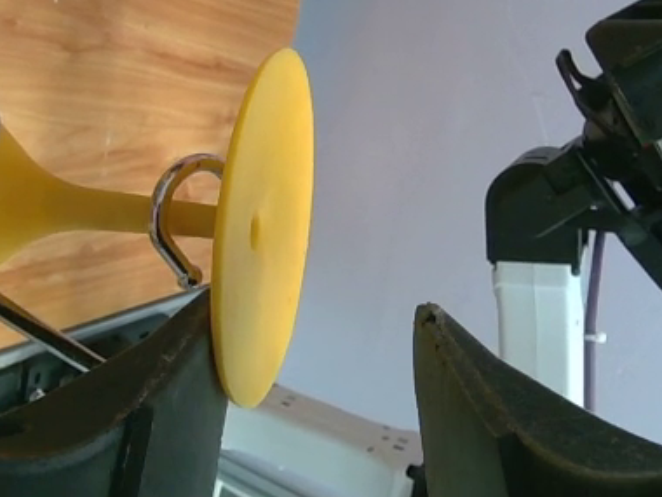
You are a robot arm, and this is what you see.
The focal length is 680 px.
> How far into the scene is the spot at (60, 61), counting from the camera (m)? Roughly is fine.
0.52 meters
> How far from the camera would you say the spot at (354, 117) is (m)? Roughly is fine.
0.86 meters
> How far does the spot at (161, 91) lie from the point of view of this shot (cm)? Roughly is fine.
64 centimeters
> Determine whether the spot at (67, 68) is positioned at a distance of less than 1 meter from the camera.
Yes
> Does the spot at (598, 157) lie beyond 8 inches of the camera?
Yes
